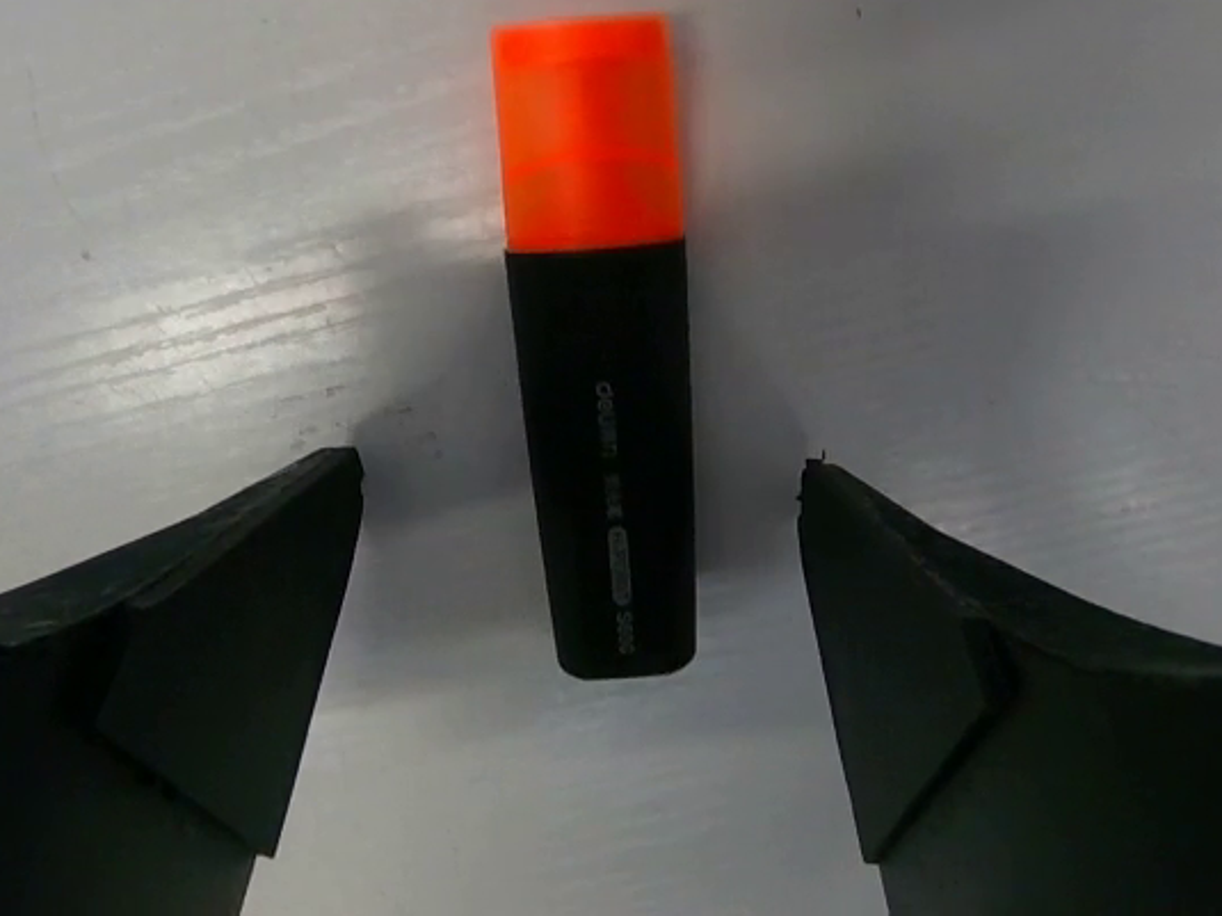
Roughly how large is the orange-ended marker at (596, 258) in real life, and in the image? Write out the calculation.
Real span ≈ 10.2 cm
Endpoints: (580, 21), (626, 675)
Span in the image = √((626 - 580)² + (675 - 21)²) = 656 px
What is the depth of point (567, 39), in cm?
12.2
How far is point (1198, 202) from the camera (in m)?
0.144
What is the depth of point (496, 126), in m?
0.140
